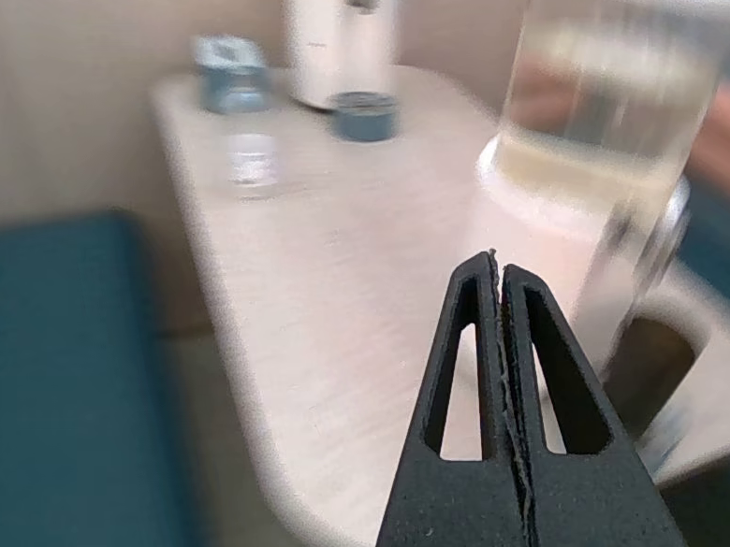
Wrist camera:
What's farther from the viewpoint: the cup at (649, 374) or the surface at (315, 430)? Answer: The surface at (315, 430) sits farther back.
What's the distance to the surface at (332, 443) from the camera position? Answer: Around 61.6 centimeters.
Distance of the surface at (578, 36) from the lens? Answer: 47.5 centimeters or so.
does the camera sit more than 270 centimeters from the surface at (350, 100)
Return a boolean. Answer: False
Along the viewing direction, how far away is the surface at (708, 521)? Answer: Its depth is about 106.4 centimeters.
